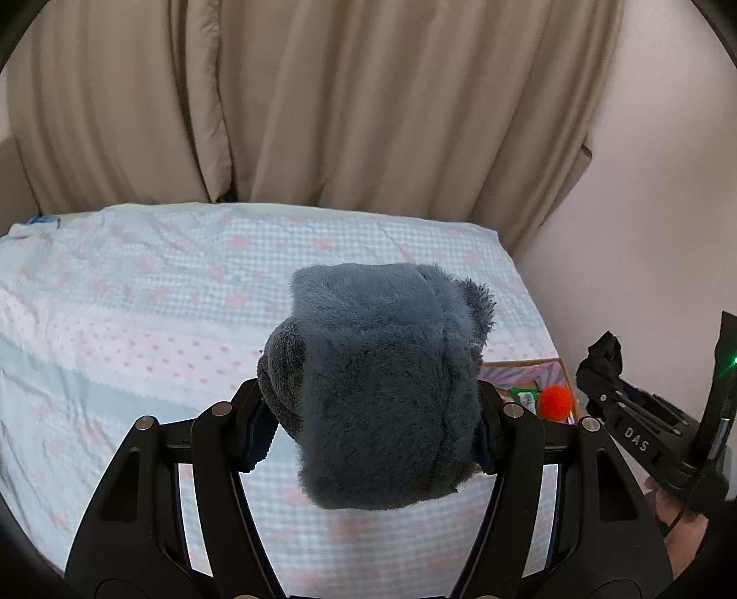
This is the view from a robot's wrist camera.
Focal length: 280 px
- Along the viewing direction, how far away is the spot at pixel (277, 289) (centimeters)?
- Around 57.7cm.
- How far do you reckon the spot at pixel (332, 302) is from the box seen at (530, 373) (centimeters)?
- 53.6cm or so.
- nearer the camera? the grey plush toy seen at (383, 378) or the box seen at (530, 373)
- That would be the grey plush toy.
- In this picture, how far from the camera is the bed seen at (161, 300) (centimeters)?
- Roughly 49.6cm.
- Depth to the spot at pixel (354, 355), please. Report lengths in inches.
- Looks like 2.7in.
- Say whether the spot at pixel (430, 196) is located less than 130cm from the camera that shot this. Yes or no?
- yes
